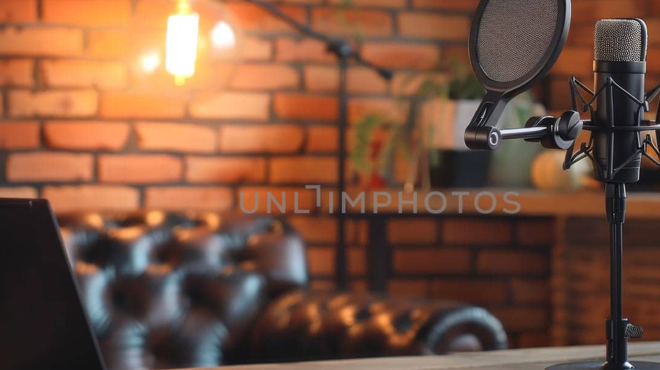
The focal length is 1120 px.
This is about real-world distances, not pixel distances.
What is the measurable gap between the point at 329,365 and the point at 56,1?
5.57ft

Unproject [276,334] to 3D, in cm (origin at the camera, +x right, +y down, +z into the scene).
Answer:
(-11, 30, 229)

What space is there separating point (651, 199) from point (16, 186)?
4.94 feet

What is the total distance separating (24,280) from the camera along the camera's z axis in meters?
0.95

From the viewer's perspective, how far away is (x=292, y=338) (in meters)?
2.24

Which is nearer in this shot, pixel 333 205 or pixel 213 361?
pixel 213 361

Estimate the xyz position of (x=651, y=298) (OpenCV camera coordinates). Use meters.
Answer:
(0.86, 0.30, 2.98)

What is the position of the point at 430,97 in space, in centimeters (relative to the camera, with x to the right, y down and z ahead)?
(26, -23, 292)

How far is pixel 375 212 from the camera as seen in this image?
2.84 meters

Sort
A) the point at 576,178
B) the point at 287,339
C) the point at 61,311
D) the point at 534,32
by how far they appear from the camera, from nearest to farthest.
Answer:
the point at 61,311
the point at 534,32
the point at 287,339
the point at 576,178

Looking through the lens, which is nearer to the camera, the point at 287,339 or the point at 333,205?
the point at 287,339

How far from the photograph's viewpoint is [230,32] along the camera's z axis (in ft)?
8.37

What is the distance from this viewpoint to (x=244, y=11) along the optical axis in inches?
116

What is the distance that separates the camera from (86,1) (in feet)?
9.27

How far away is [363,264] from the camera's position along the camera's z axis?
3074mm

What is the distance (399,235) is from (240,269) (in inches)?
31.2

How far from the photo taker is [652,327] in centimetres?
297

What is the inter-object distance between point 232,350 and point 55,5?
1010mm

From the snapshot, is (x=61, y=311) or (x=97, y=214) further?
(x=97, y=214)

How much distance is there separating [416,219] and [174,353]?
39.2 inches

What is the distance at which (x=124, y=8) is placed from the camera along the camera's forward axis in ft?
9.35

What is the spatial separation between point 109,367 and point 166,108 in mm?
797

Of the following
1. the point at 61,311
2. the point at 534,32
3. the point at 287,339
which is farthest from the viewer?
the point at 287,339
